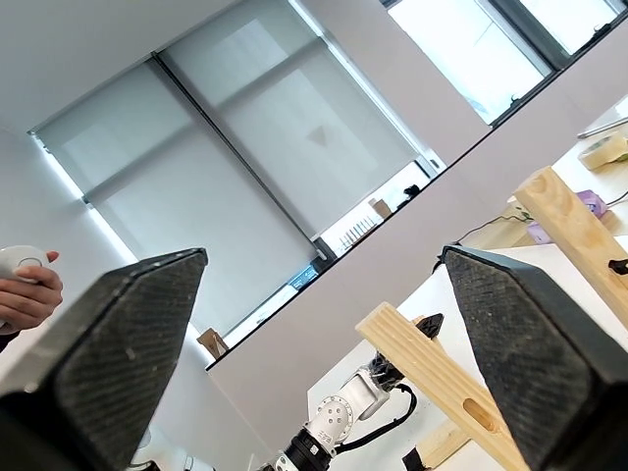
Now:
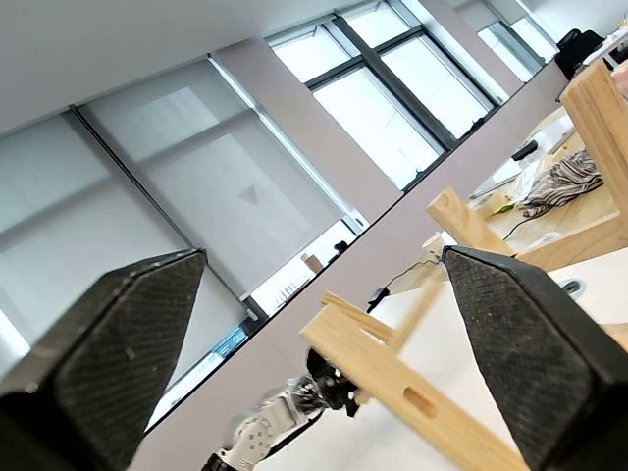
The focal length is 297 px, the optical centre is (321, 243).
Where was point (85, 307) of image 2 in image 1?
on the gripper
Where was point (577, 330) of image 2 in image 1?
on the gripper
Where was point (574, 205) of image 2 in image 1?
out of view
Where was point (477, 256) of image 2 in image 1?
on the gripper
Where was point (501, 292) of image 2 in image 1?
on the gripper
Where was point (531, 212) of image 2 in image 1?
out of view
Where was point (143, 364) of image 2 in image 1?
on the gripper
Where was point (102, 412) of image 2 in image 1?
on the gripper
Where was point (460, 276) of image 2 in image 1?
on the gripper
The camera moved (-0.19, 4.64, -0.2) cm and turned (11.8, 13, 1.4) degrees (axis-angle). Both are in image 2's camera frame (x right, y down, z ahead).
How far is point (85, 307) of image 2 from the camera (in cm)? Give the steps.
Match in image 1: it moves with the camera, so can't triangulate
Estimated depth ≈ 6.0 cm
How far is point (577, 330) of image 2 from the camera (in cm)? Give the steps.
Match in image 1: it moves with the camera, so can't triangulate
Estimated depth ≈ 5.3 cm
